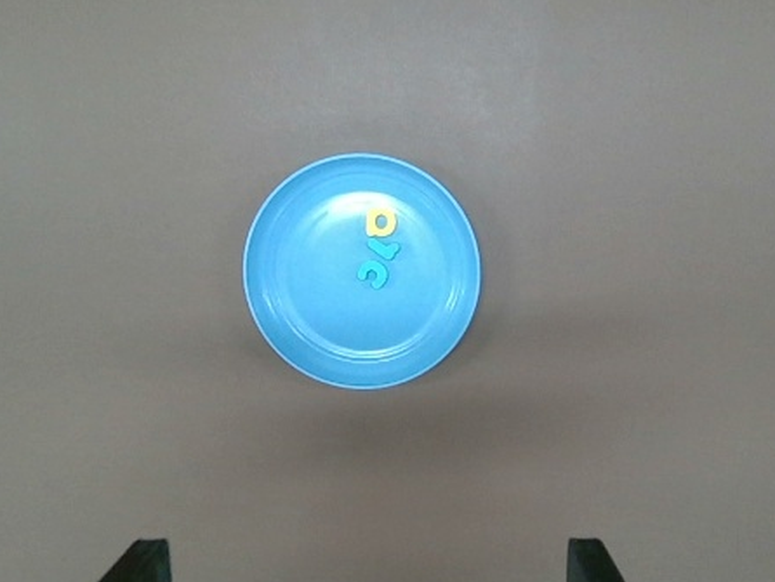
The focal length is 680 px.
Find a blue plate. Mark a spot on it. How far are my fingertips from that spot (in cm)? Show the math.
Where the fingertips would meet: pixel (371, 554), depth ≈ 16.4 cm
Blue plate: pixel (360, 264), depth ≈ 57.9 cm
Ahead = object depth - fingertip depth = 57.9 - 16.4 = 41.5 cm
Right of the fingertips ≈ -3.5 cm
Down from the fingertips ≈ -9.2 cm
Distance = √(ahead² + right² + down²) = √(41.5² + (-3.5)² + (-9.2)²) = 42.7 cm
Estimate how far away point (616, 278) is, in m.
0.583
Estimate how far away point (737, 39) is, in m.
0.549
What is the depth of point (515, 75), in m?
0.558
